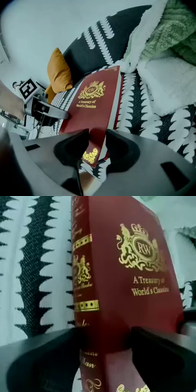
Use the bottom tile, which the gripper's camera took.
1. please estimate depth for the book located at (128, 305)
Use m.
0.107 metres
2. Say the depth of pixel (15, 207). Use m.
0.115 metres
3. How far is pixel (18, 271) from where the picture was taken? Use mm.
116 millimetres
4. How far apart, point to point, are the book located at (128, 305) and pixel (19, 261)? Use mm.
118 millimetres
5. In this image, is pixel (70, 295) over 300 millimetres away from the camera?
nope
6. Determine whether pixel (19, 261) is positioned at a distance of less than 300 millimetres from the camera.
yep
